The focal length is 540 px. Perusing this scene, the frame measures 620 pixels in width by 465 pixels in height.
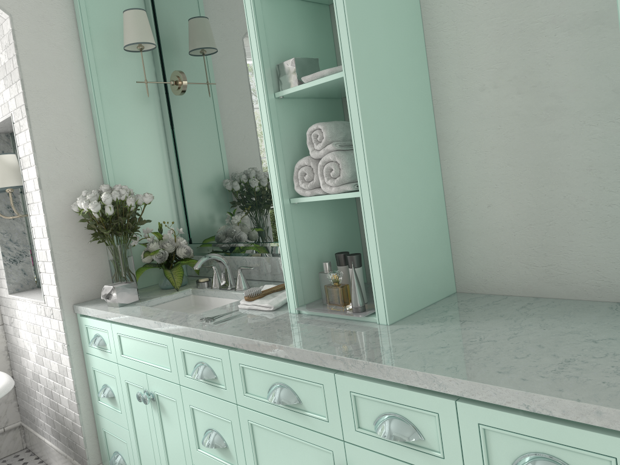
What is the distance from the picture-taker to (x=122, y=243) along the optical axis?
305 cm

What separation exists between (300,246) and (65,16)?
2071 millimetres

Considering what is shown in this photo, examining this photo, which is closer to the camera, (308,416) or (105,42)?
(308,416)

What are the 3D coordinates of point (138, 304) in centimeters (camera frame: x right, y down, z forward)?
(-90, 50, 281)

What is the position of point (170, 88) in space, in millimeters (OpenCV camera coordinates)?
(-862, -753, 3314)

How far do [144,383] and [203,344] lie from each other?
629 mm

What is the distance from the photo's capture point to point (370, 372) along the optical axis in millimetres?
1486

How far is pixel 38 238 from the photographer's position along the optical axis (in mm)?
3057

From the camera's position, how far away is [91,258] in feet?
10.2

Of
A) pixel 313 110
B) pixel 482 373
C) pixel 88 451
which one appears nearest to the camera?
pixel 482 373

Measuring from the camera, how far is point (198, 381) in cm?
217

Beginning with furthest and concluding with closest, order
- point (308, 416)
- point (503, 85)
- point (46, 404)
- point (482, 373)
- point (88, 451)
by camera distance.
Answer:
point (46, 404) → point (88, 451) → point (503, 85) → point (308, 416) → point (482, 373)

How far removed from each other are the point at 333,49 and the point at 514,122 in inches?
34.6

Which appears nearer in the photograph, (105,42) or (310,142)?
(310,142)

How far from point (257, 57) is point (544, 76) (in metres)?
1.03

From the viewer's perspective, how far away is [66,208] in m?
3.02

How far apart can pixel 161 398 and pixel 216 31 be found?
6.20 ft

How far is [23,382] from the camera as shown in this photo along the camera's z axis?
3691mm

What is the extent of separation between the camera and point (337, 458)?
1.64m

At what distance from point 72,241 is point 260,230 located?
1.08 m

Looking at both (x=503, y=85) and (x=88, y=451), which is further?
(x=88, y=451)

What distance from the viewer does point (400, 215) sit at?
1.87 metres

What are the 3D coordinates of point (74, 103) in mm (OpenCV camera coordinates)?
(-1352, -613, 3083)
